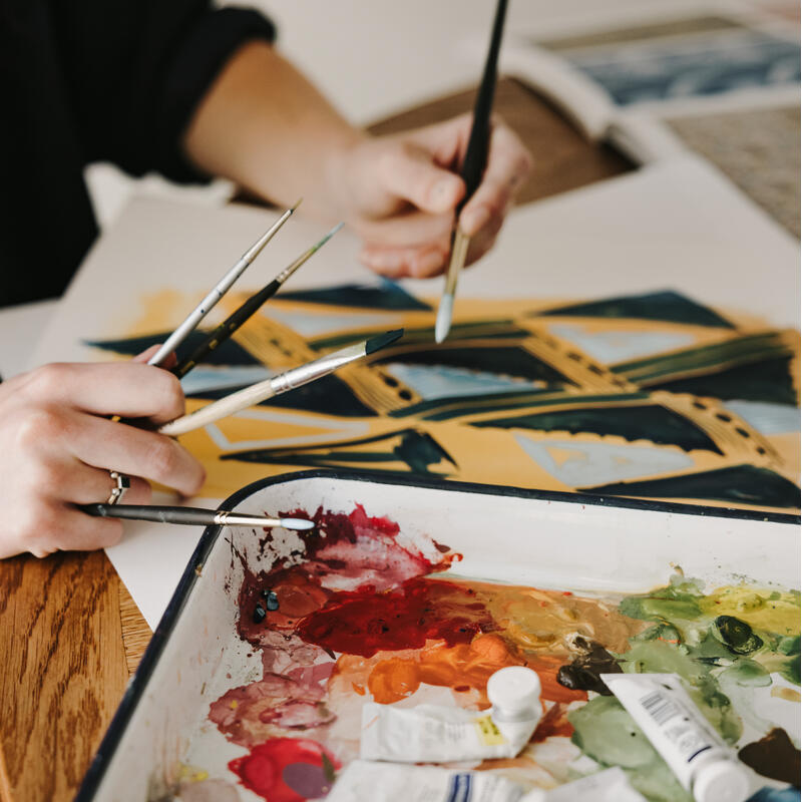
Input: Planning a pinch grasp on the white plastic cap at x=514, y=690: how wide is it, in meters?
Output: 0.019m.
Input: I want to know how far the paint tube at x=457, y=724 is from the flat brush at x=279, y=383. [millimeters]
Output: 153mm.
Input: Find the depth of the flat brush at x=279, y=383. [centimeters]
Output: 53.8cm.
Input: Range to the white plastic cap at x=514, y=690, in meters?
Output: 0.493m.
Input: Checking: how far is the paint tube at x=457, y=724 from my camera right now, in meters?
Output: 0.508m.
